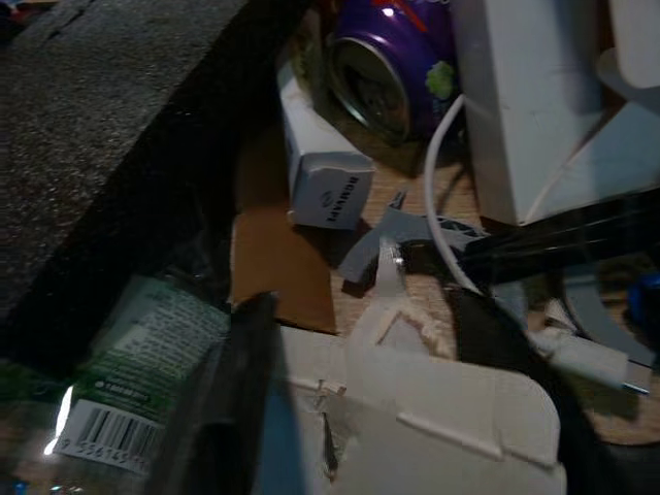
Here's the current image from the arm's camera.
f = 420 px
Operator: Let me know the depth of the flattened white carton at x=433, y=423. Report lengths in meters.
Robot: About 0.075 m.
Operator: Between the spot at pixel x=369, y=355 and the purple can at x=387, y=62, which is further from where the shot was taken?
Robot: The purple can at x=387, y=62.
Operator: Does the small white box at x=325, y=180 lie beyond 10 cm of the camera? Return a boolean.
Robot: True
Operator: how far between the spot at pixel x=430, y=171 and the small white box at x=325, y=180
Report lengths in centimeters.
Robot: About 3.4 cm.
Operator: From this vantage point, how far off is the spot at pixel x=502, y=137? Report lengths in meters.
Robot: About 0.116 m.
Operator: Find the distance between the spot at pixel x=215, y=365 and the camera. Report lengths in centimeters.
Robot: About 8.6 cm.
